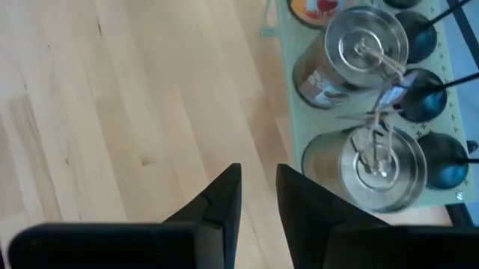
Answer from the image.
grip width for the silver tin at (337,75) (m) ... 0.073
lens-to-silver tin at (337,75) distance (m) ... 0.206
